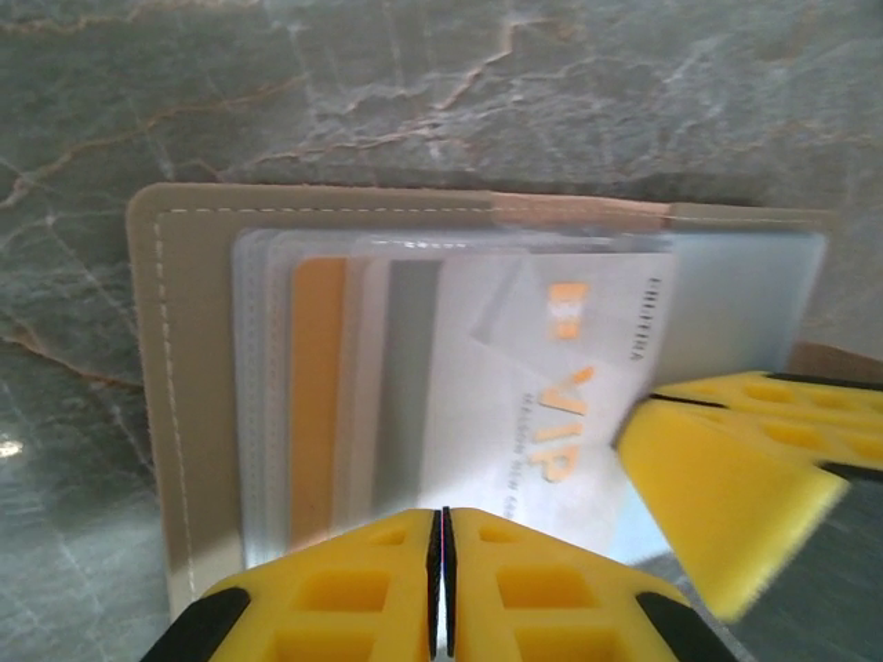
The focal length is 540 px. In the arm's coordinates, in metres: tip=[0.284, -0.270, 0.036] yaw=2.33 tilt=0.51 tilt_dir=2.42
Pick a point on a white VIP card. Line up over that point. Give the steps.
White VIP card: at (552, 414)
Where the gripper would land: (411, 493)
Gap right in the picture ≈ 0.032 m
Gap up in the picture ≈ 0.009 m
Picture right, in the arm's axes = (cos(yaw), sin(yaw)) = (cos(2.33), sin(2.33)) = (-0.688, 0.725)
Picture up, in the arm's axes = (-sin(yaw), cos(yaw)) = (-0.725, -0.688)
Move = gap right · picture right + gap up · picture up = 0.032 · (-0.688, 0.725) + 0.009 · (-0.725, -0.688) = (-0.029, 0.017) m
Goal = tip + move = (0.284, -0.270) + (-0.029, 0.017) = (0.255, -0.253) m
Length of the move = √((-0.029)² + 0.017²) = 0.034 m
Already lined up (within 0.02 m)? 0.034 ≥ 0.02, so no
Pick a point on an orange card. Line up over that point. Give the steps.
Orange card: at (318, 400)
Where the gripper would land: (411, 493)
Gap right in the picture ≈ -0.014 m
Gap up in the picture ≈ 0.023 m
Picture right, in the arm's axes = (cos(yaw), sin(yaw)) = (cos(2.33), sin(2.33)) = (-0.688, 0.725)
Picture up, in the arm's axes = (-sin(yaw), cos(yaw)) = (-0.725, -0.688)
Move = gap right · picture right + gap up · picture up = -0.014 · (-0.688, 0.725) + 0.023 · (-0.725, -0.688) = (-0.007, -0.026) m
Goal = tip + move = (0.284, -0.270) + (-0.007, -0.026) = (0.277, -0.296) m
Length of the move = √((-0.007)² + (-0.026)²) = 0.027 m
Already lined up (within 0.02 m)? 0.027 ≥ 0.02, so no
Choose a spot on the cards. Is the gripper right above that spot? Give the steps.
Cards: at (414, 400)
Where the gripper would land: (411, 493)
Gap right in the picture ≈ 0.002 m
Gap up in the picture ≈ 0.019 m
Picture right, in the arm's axes = (cos(yaw), sin(yaw)) = (cos(2.33), sin(2.33)) = (-0.688, 0.725)
Picture up, in the arm's axes = (-sin(yaw), cos(yaw)) = (-0.725, -0.688)
Move = gap right · picture right + gap up · picture up = 0.002 · (-0.688, 0.725) + 0.019 · (-0.725, -0.688) = (-0.015, -0.012) m
Goal = tip + move = (0.284, -0.270) + (-0.015, -0.012) = (0.269, -0.282) m
Length of the move = √((-0.015)² + (-0.012)²) = 0.019 m
Lined up (within 0.02 m)? 0.019 < 0.02, so yes
